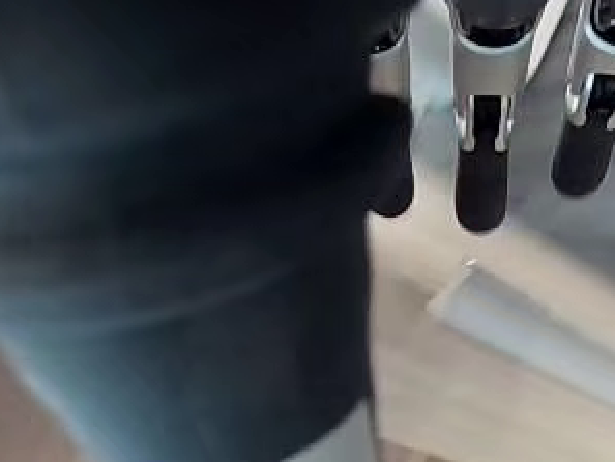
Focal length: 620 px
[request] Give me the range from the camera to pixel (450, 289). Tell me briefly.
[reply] 167 millimetres or so.
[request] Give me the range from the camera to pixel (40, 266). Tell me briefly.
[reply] 49 millimetres or so.
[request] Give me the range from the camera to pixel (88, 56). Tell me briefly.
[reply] 43 millimetres or so.
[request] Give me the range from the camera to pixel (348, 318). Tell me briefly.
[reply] 57 millimetres or so.
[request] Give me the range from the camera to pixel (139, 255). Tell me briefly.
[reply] 48 millimetres or so.
